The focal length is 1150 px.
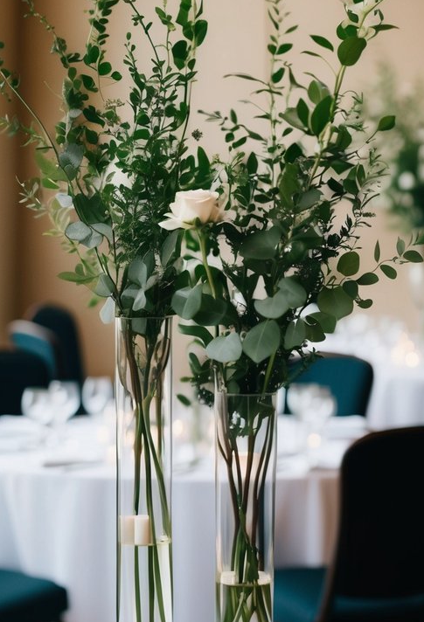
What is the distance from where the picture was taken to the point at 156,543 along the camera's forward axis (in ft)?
5.31

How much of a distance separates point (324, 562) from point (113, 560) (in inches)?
26.4

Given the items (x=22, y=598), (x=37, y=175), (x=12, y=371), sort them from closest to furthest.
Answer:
(x=22, y=598)
(x=12, y=371)
(x=37, y=175)

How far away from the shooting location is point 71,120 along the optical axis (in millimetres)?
1605

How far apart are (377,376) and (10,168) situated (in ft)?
8.96

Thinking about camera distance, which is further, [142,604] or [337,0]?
[337,0]

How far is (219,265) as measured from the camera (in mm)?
1555

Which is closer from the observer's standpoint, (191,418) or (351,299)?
(351,299)

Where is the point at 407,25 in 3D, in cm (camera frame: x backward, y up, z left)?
(-721, 182, -125)

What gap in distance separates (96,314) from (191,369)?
5664 mm

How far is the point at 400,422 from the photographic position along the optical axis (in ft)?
18.4

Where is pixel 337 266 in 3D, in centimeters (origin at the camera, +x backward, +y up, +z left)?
(-159, 6, -18)

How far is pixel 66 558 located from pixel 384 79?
4075 millimetres

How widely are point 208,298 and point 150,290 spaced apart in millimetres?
125

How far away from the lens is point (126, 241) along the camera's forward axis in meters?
1.62

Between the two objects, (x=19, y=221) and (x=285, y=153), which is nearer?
(x=285, y=153)

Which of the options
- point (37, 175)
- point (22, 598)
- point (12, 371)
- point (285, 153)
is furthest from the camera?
point (37, 175)

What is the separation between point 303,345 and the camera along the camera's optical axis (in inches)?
60.5

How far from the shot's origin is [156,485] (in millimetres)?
1625

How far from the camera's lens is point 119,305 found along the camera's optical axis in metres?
1.63

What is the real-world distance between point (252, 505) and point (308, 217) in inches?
15.2

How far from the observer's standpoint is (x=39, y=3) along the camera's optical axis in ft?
24.4

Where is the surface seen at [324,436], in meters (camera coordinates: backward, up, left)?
(-4.10, -0.44, -0.40)
